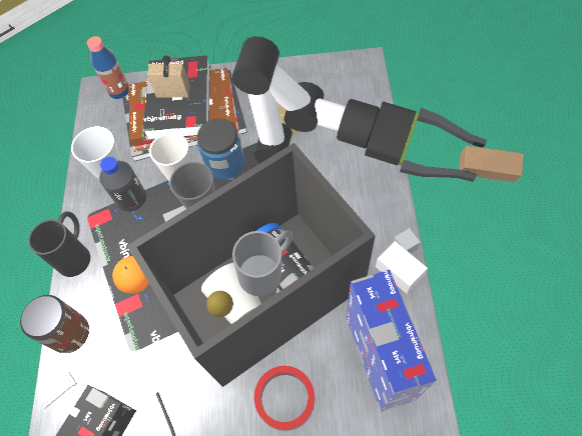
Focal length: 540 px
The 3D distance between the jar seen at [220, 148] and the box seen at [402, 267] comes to thirty-nine centimetres.
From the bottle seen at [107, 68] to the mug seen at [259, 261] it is fifty-five centimetres.
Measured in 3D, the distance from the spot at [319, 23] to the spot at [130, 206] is one hundred sixty-one centimetres.
